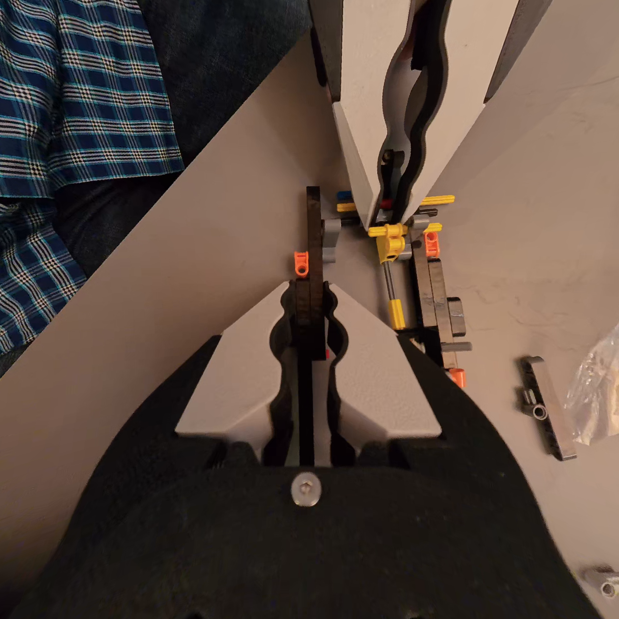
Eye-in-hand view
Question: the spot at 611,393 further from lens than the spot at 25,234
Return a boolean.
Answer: False

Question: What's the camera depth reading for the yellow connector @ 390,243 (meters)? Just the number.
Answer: 0.136

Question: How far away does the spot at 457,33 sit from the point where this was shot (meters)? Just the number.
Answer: 0.099

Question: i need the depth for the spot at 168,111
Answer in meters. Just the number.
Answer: 0.233

